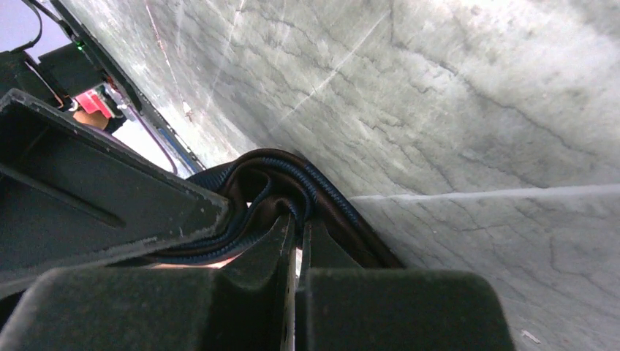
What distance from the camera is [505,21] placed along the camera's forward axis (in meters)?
0.045

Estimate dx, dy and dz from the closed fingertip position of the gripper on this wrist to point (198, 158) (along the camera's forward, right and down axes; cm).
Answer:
(21.4, -12.9, -3.7)

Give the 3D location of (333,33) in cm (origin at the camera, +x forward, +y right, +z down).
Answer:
(7.4, 0.4, -3.3)

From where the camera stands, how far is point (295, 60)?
0.093 m

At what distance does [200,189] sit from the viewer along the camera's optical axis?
118 mm

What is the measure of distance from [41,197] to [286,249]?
0.288 ft

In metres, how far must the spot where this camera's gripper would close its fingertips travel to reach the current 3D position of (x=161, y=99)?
0.231

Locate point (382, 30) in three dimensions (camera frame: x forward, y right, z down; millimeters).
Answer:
(63, 13, -28)

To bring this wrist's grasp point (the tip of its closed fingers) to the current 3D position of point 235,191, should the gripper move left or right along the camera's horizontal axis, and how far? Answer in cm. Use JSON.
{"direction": "left", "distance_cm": 2.9}

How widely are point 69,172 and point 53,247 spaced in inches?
1.01

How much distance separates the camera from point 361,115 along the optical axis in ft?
0.277

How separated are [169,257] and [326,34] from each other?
11.5cm

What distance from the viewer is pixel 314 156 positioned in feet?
0.399

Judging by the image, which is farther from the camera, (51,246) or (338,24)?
(51,246)

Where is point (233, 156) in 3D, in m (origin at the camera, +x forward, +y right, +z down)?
(0.224, -0.058, -0.013)

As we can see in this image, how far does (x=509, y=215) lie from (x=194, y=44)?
0.145 metres

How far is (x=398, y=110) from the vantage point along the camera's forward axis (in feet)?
0.240

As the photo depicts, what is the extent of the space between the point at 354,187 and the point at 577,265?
6.5 centimetres

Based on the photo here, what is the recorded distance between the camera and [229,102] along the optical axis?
0.159m

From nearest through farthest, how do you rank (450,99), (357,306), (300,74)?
(357,306) < (450,99) < (300,74)

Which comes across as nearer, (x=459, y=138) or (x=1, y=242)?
(x=459, y=138)

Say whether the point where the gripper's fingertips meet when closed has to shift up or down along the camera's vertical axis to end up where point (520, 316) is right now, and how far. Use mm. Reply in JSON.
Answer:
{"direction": "down", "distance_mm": 20}

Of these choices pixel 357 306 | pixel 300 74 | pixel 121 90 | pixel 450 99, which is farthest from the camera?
pixel 121 90

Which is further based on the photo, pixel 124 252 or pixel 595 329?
pixel 124 252

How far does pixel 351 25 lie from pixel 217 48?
81 millimetres

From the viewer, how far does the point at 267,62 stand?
105mm

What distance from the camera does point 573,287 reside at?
6.5cm
